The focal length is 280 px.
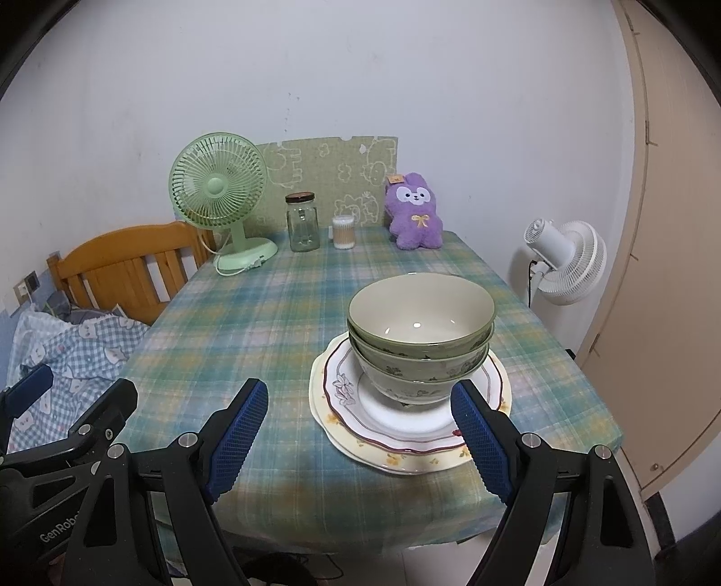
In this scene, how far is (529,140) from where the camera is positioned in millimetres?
642

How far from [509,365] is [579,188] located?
2.971ft

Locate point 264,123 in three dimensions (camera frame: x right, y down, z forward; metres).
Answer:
(-0.252, -0.500, 0.596)

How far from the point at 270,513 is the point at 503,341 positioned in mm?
373

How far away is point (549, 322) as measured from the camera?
3.481ft

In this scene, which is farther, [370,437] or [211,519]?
[370,437]

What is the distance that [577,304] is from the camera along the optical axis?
1.017 m

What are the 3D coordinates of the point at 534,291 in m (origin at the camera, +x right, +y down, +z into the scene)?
(0.559, -0.054, 0.755)

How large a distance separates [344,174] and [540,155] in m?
0.653

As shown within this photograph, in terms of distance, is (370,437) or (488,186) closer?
(370,437)

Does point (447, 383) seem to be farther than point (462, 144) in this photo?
No

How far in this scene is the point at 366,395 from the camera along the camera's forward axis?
27.5 cm

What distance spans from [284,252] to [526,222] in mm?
791

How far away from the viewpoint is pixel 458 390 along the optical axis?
0.108 metres

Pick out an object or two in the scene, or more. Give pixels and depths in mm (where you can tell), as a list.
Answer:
- glass jar (303,223)
- white floor fan (563,257): 647 mm
- green desk fan (221,199): 482 mm
- checked table (253,325): 426 mm
- purple plush toy (415,212): 645 mm

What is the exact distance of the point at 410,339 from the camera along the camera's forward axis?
0.862 ft

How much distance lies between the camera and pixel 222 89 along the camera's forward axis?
516mm

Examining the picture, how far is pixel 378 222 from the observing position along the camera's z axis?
78.4cm
